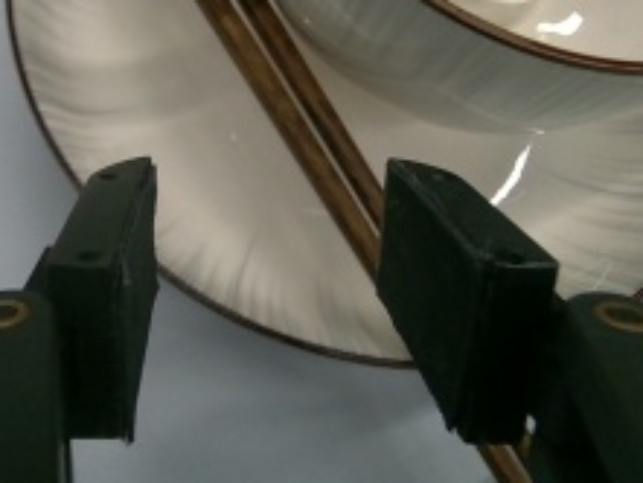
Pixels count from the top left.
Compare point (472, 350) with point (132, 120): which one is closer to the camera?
point (472, 350)
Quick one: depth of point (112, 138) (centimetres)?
15
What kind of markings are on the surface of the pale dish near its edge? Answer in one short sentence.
It has soft grey brush-like streaks running toward the rim.
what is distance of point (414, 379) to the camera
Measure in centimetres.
17
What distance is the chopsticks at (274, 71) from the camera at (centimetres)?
17
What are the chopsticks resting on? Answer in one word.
Plate
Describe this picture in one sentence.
A robot gripper with two dark fingers is held over a pale, dark-rimmed plate that has a pair of brown wooden chopsticks and a bowl on it.
